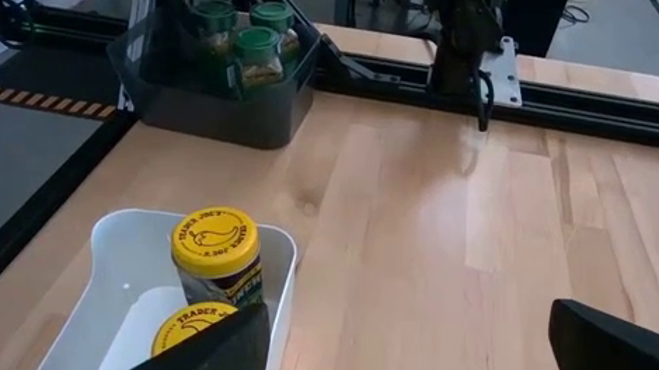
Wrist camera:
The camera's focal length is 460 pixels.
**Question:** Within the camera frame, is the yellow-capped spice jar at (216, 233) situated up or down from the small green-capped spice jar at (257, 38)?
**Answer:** Down

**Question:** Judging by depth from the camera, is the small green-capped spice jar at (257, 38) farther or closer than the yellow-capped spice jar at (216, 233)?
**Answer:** Farther

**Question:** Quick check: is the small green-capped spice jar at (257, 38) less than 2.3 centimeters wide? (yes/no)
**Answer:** No

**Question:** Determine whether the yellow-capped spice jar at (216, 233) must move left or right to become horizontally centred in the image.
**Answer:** Right

